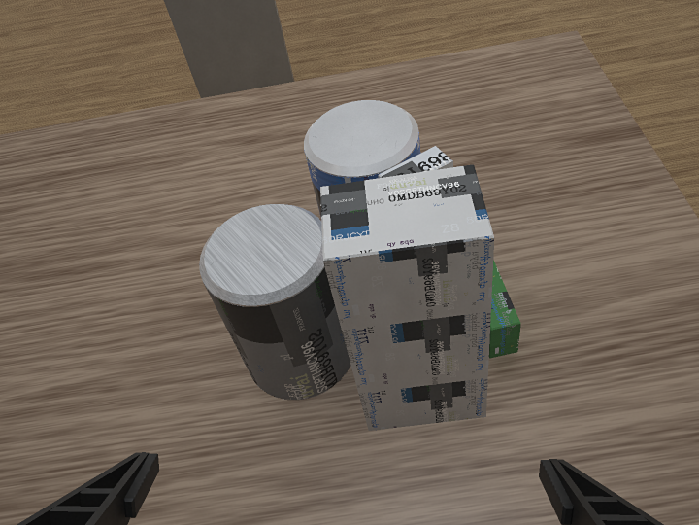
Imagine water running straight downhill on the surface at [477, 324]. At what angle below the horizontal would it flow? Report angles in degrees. 90
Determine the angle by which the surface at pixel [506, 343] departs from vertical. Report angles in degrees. 0
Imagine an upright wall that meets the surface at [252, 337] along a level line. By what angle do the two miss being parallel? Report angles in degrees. 0
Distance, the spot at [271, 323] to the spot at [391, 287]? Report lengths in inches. 3.4
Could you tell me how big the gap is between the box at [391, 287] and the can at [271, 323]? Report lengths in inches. 0.3
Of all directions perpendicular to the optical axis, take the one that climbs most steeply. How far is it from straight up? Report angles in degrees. 49
